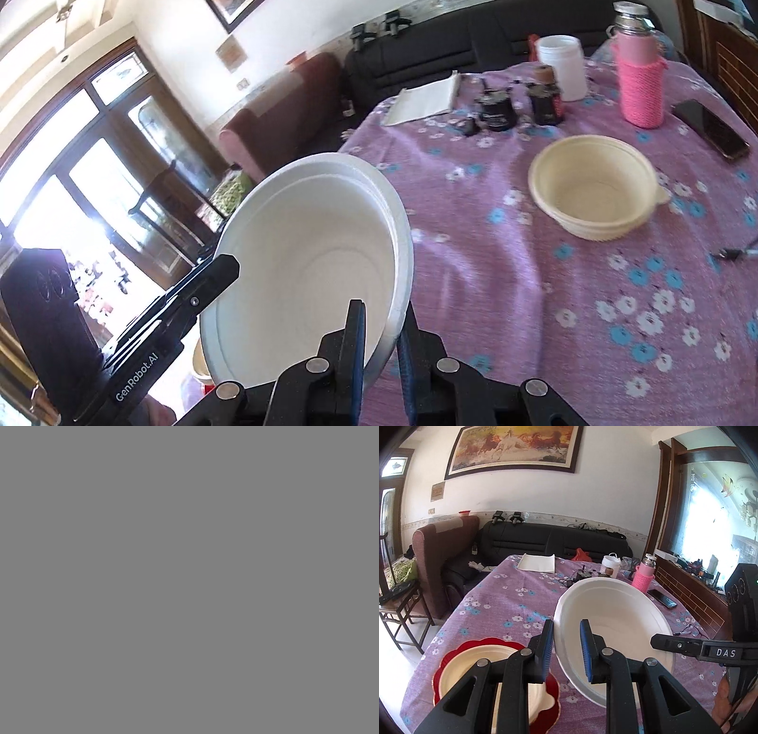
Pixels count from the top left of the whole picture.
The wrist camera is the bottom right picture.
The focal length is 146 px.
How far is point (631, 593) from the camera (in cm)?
17.6
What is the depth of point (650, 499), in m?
1.588
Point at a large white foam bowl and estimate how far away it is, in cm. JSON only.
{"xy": [616, 622], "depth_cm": 17.5}
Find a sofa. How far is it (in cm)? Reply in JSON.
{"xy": [557, 542], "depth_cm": 153.5}
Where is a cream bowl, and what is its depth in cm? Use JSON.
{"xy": [455, 671], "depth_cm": 13.7}
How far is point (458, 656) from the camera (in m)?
0.155
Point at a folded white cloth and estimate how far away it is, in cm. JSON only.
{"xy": [537, 563], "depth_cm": 70.6}
